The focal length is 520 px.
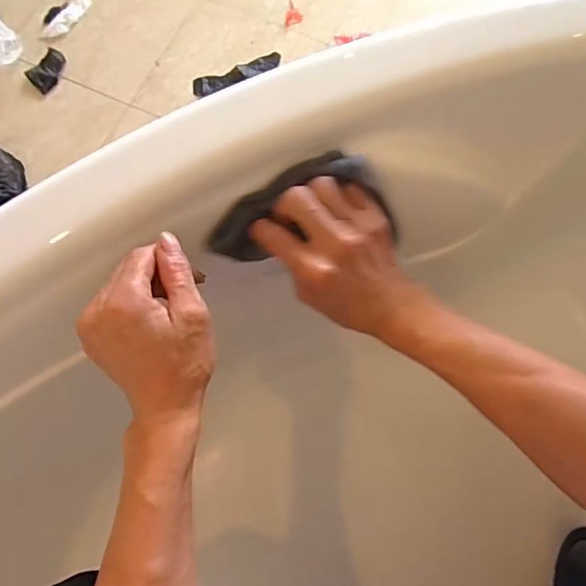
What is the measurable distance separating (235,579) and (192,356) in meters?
0.439

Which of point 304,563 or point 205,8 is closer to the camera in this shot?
point 304,563

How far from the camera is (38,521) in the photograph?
62.2cm

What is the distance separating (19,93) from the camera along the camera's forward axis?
3.437ft

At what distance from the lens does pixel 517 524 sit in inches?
26.42

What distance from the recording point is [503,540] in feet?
2.199

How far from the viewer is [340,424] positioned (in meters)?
0.720

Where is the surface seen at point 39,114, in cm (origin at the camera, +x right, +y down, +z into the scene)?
(-48.6, -34.7, 103.3)

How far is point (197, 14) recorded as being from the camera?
41.87 inches

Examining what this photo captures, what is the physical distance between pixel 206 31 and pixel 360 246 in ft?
2.860

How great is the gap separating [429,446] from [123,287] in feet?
1.717

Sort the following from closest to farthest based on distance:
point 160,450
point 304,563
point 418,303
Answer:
point 160,450 < point 418,303 < point 304,563

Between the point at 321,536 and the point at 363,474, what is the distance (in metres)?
0.092

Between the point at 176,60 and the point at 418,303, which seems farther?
the point at 176,60

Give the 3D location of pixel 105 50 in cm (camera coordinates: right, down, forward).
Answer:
(-37.4, -49.0, 105.4)

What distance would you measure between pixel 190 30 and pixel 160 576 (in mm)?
1025

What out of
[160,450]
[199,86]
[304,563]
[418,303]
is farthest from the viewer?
[199,86]

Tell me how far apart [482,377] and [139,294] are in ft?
0.806

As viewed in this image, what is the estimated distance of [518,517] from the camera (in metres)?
0.673

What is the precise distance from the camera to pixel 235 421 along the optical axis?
716mm

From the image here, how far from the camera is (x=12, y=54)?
1048mm

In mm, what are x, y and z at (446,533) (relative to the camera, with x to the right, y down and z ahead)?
(204, 315, 685)

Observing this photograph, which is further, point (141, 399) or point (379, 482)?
point (379, 482)
